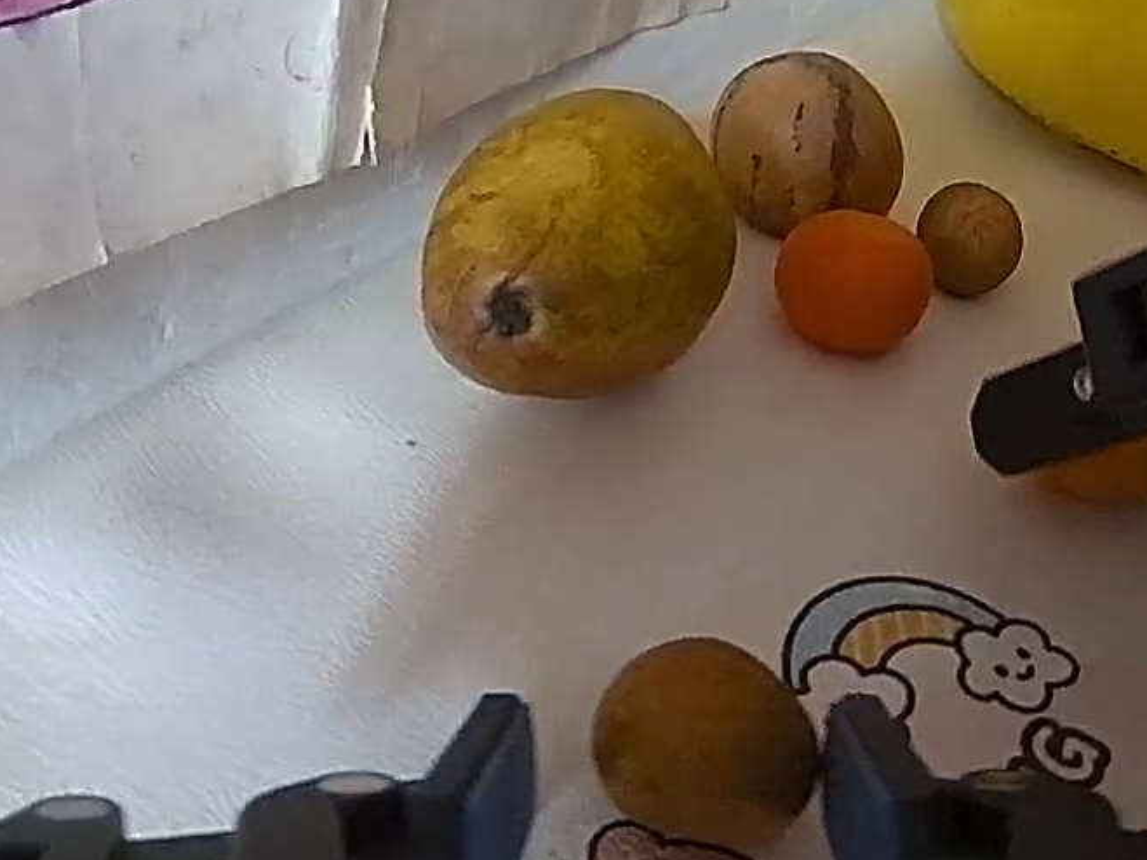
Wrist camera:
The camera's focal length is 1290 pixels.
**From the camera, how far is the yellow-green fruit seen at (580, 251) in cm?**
21.2 centimetres

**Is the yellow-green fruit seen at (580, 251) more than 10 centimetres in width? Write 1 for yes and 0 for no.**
0

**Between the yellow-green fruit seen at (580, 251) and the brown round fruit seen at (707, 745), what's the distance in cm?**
9.0 centimetres

